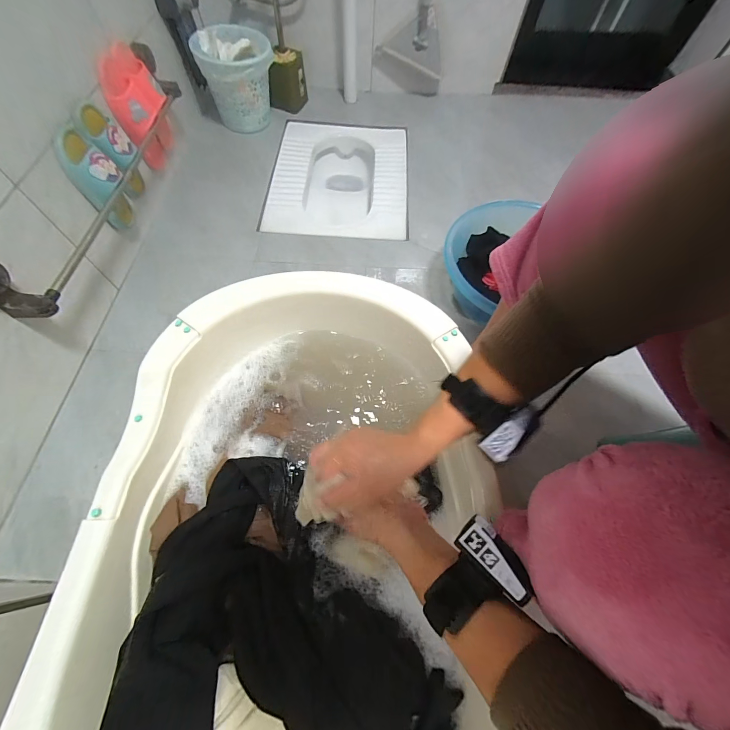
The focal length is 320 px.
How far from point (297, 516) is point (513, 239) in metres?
0.521

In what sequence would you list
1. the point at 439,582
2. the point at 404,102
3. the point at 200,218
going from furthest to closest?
the point at 404,102 → the point at 200,218 → the point at 439,582

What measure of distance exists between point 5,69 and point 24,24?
4.13 inches

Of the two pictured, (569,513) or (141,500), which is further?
(141,500)

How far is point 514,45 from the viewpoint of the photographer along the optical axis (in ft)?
3.909

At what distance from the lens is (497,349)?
332 mm

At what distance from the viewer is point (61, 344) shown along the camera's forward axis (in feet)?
2.060

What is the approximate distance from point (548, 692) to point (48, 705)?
0.465 metres

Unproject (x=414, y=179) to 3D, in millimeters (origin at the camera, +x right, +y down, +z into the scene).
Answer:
(162, -606, 1052)

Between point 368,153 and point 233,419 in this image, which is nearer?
point 233,419

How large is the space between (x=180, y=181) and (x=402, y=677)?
121.7 cm

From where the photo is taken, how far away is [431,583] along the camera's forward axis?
294 millimetres

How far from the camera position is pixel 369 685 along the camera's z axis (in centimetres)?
37.7

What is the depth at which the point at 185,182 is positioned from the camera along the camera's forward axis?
0.956 meters

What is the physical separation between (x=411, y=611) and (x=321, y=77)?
5.421ft

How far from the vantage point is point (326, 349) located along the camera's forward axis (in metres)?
0.614

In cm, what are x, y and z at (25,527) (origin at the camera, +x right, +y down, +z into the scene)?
(-58.2, 27.9, 55.3)

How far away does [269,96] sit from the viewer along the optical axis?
1086mm

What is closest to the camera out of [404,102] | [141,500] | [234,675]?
[234,675]

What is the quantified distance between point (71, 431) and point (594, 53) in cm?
217.2

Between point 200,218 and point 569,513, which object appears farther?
point 200,218

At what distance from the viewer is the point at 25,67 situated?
566mm

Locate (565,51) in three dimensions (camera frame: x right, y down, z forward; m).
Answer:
(0.802, -1.255, 1.288)
